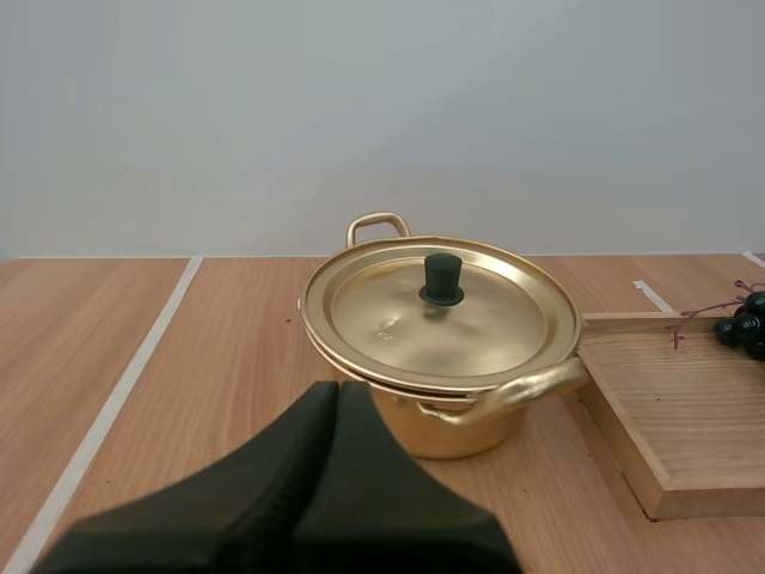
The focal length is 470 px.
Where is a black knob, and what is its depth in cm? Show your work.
Position in the image: (440, 278)
Endpoints: (441, 254), (441, 306)
Apparent size = 306 - 254 = 52 px
Physical size ≈ 3.2 cm
Depth = focal length · physical size / apparent size = 470 · 3.2 / 52 = 28.9 cm
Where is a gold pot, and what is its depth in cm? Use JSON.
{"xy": [435, 347], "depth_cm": 25.2}
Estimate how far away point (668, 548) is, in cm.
23.2
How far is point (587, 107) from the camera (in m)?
0.428
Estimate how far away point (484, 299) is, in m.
0.289
